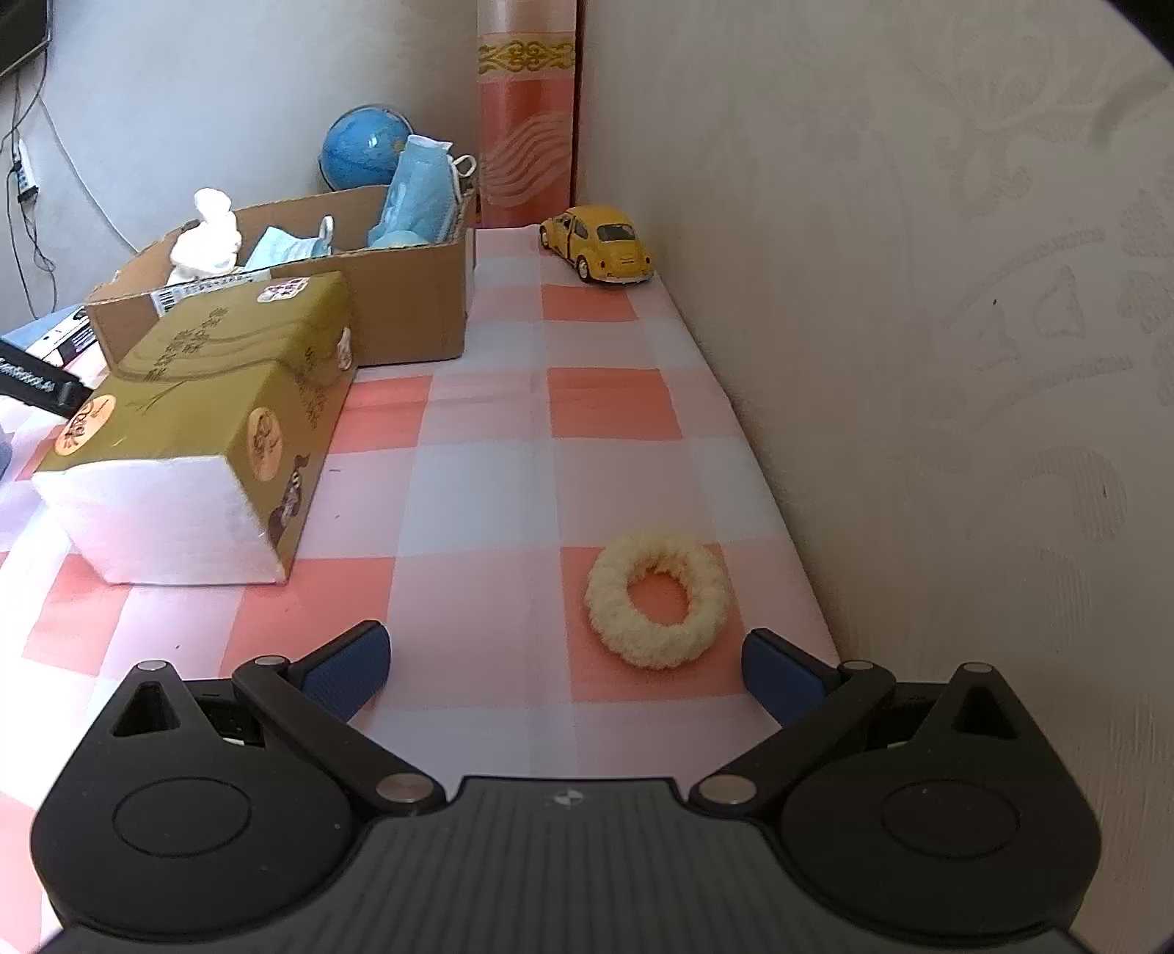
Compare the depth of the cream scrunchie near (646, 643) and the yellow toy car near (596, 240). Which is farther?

the yellow toy car

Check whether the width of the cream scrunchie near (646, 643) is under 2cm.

no

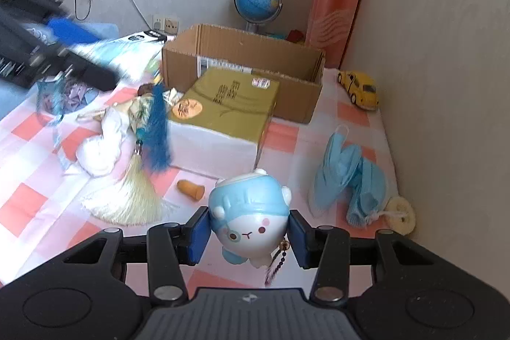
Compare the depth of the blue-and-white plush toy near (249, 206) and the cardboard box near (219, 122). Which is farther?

the cardboard box

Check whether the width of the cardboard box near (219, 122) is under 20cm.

yes

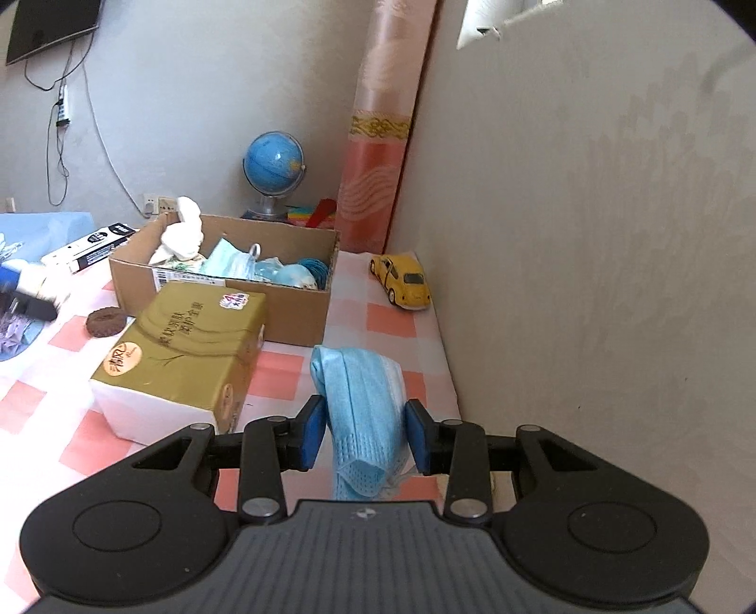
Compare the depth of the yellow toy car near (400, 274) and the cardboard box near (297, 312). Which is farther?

the yellow toy car

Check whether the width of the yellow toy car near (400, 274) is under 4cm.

no

